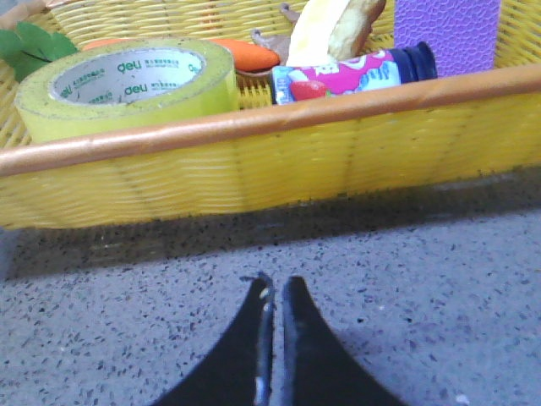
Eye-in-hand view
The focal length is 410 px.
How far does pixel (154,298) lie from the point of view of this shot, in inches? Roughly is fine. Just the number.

7

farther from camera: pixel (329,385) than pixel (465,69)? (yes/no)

no

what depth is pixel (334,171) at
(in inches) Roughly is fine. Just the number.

7

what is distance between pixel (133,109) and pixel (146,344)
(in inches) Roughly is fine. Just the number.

4

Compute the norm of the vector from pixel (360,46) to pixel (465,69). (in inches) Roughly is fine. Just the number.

3

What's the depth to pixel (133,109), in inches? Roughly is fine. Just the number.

7

